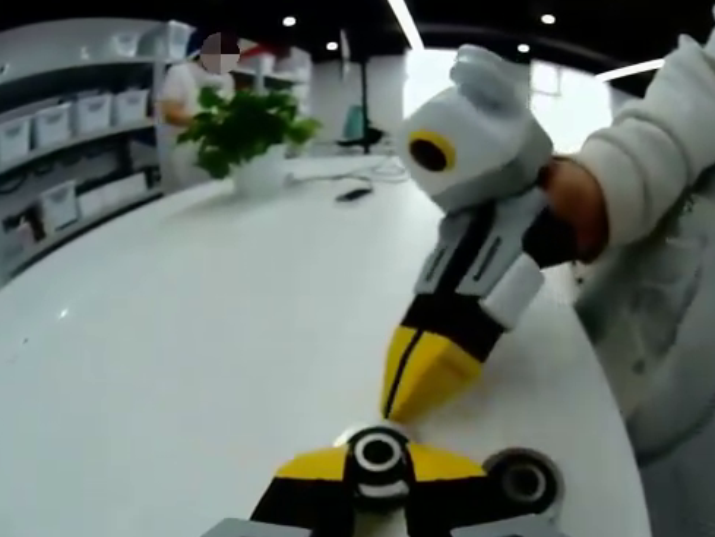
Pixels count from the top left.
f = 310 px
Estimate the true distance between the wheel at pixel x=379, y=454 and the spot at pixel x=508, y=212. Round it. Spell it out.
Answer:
thirteen centimetres
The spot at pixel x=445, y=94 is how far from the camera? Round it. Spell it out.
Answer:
fourteen centimetres
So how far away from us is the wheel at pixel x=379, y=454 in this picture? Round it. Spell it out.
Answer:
twelve centimetres
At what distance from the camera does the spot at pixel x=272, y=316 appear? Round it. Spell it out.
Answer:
twenty-five centimetres
